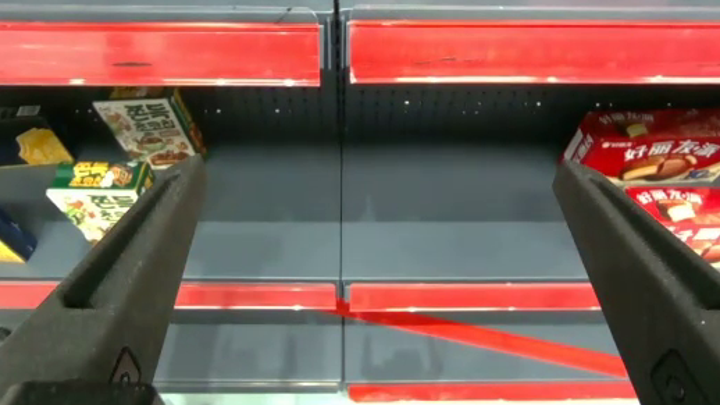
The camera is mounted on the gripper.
Input: Can you tell me which is farther away, the point at (x=225, y=390) or the point at (x=549, y=291)?
Output: The point at (x=225, y=390).
Input: Checking: how far is the point at (x=225, y=390) from the point at (x=193, y=272)? Round it.
Output: 42 cm.
Input: Need depth of the point at (x=513, y=306) from the camera. Round it.
Output: 70 cm.
Input: What's the difference between how far the point at (x=495, y=390) is and how far the point at (x=193, y=272) is from the camera? Round it.
Output: 31 cm.
Input: What's the distance to the point at (x=549, y=343) from the camera position? Round it.
Output: 98 cm.
